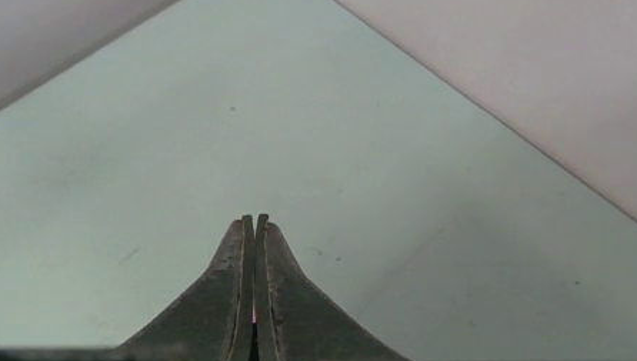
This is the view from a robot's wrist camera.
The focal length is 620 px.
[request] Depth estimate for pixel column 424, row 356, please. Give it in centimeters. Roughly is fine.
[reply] 55cm.
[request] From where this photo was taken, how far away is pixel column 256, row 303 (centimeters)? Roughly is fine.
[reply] 9cm.
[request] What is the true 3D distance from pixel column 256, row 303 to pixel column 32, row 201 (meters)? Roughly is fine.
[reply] 0.58m.
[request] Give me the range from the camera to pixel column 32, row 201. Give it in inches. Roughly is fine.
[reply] 24in.
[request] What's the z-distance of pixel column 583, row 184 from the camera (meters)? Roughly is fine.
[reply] 0.65m.
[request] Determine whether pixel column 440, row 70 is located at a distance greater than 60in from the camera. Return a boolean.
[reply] False
